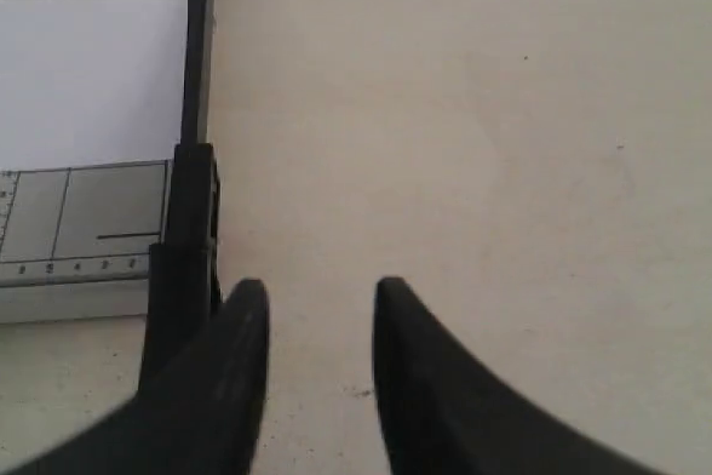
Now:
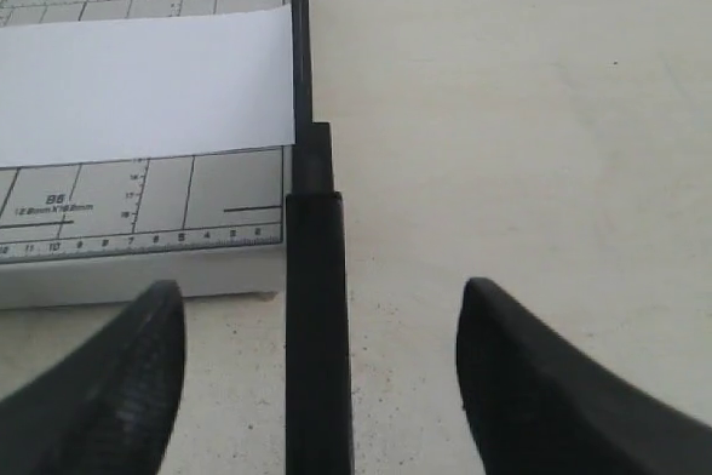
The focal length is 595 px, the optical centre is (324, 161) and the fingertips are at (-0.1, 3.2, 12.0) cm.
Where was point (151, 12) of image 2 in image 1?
out of view
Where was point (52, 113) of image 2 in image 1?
out of view
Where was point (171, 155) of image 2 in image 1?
[43, 169]
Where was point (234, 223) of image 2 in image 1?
[107, 253]
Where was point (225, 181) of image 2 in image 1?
[102, 201]
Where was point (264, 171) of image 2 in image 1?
[146, 191]
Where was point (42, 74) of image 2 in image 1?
out of view
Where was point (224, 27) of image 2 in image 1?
[113, 12]
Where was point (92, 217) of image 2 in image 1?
out of view
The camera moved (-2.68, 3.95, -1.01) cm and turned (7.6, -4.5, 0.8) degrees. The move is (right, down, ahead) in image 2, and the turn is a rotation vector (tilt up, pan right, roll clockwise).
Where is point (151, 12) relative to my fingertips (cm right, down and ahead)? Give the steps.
Same point in image 1: out of view, so can't triangulate
Depth ≈ 33.2 cm
Right of the camera ≈ -9.5 cm
Down from the camera ≈ -8.2 cm
From the fingertips = (right, down, depth) − fingertips = (-9.5, -8.2, 33.2) − (-0.1, 3.2, 12.0) = (-9.4, -11.4, 21.2) cm
Between the fingers? no
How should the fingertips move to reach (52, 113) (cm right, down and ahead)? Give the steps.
Same point in image 1: out of view, so can't triangulate
Depth ≈ 27.9 cm
Right of the camera ≈ -12.6 cm
Down from the camera ≈ -2.2 cm
From the fingertips = (right, down, depth) − fingertips = (-12.6, -2.2, 27.9) − (-0.1, 3.2, 12.0) = (-12.5, -5.4, 15.9) cm
Between the fingers? no
